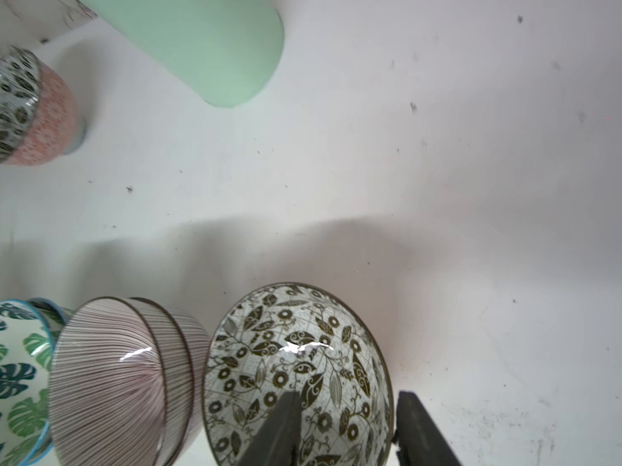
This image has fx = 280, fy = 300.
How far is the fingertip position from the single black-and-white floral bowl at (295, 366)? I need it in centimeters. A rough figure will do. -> around 10 cm
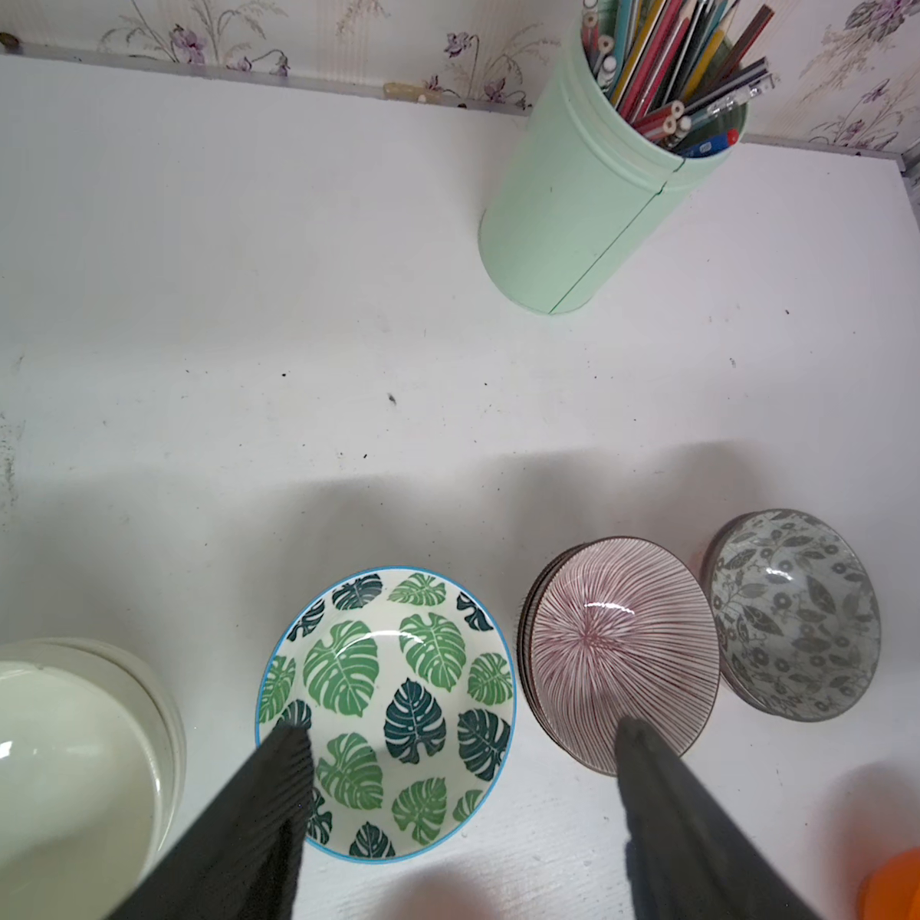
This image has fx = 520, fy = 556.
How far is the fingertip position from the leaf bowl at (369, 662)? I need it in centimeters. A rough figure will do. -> around 20 cm
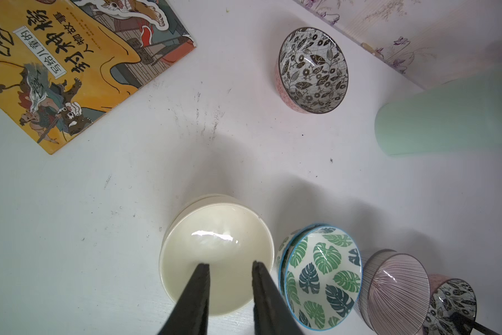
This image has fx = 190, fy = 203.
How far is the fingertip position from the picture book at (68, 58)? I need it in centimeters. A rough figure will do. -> around 29 cm
